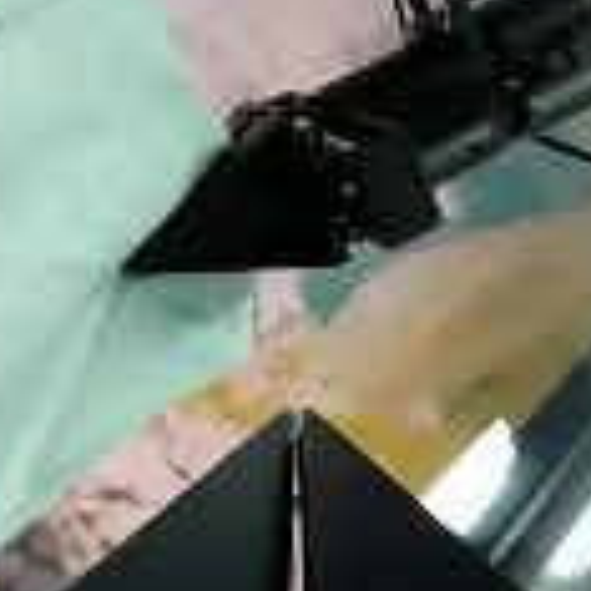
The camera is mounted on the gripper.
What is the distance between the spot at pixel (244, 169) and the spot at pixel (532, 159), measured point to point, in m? 0.365
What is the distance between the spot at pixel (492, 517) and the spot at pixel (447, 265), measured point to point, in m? 0.149
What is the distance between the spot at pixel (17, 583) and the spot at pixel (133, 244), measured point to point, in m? 0.126
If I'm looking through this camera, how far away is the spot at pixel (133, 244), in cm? 43.9
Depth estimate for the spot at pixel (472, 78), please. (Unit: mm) 440
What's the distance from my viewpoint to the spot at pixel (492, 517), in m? 0.699
